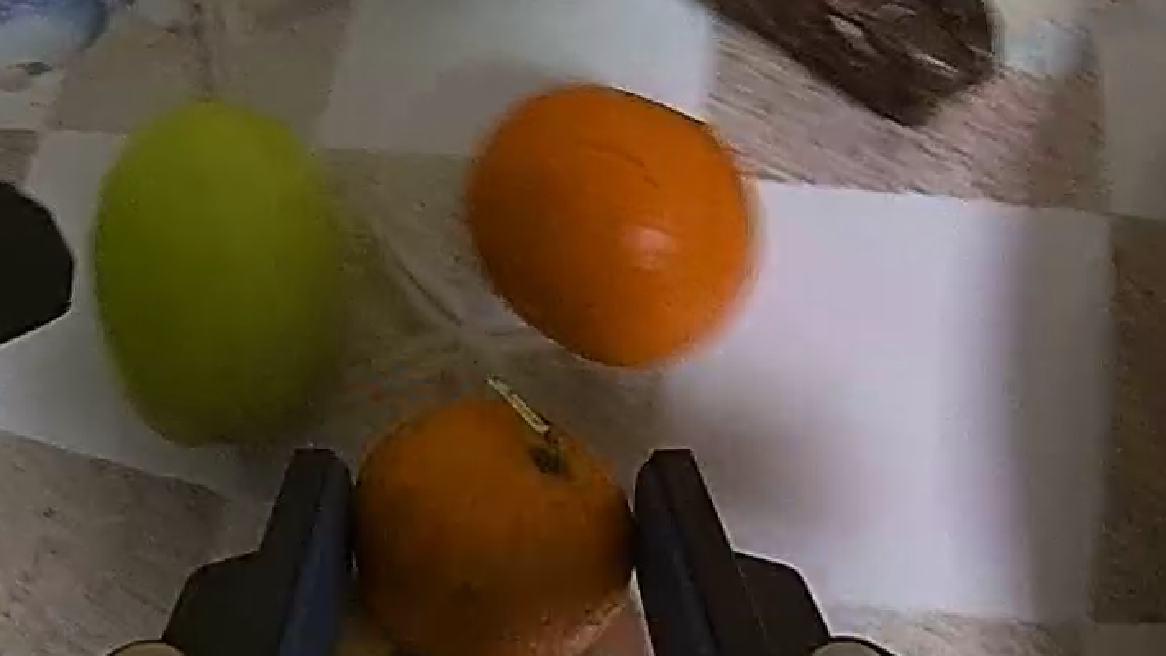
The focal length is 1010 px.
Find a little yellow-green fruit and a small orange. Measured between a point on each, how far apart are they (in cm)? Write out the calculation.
Little yellow-green fruit: at (218, 223), depth ≈ 13.1 cm
Small orange: at (610, 215), depth ≈ 12.0 cm
Offset across the image ≈ 5.0 cm
Depth offset = 13.1 - 12.0 = 1.1 cm
Total distance = √(offset across the image² + depth offset²) = √(5.0² + 1.1²) = 5.1 cm
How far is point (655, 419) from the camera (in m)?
0.14
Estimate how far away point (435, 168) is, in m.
0.17
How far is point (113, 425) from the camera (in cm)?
16.4
